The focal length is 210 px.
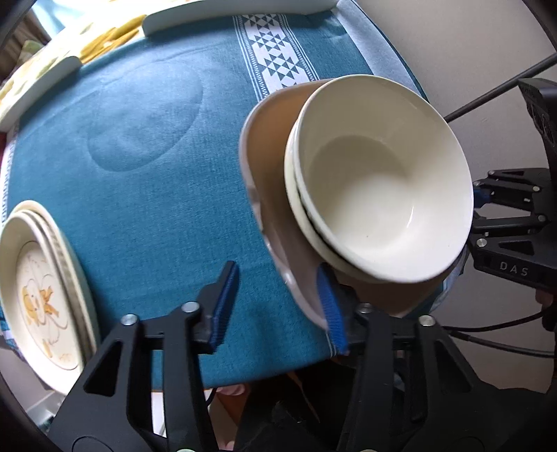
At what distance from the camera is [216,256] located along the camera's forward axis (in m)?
0.149

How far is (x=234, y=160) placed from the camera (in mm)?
161

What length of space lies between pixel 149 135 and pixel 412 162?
0.209 meters

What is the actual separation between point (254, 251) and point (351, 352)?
102 millimetres

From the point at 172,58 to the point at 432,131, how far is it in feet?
0.819

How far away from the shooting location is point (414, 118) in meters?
0.107

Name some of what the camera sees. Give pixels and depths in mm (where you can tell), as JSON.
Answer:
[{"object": "tan dish", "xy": [275, 195]}, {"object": "teal cloth", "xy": [157, 195], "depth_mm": 148}]

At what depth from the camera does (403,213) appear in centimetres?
12.6

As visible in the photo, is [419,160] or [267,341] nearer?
[419,160]

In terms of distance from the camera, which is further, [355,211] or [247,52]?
[247,52]

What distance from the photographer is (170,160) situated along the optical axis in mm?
153

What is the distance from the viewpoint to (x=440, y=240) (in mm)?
96

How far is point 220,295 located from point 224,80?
184 millimetres

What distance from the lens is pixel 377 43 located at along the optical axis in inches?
6.35

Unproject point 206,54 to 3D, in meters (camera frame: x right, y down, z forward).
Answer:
(-0.077, -0.169, 0.172)

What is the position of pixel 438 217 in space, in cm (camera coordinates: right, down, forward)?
(9.9, 0.3, 10.7)

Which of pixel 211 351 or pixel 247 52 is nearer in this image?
pixel 211 351

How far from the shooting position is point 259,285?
0.491 feet
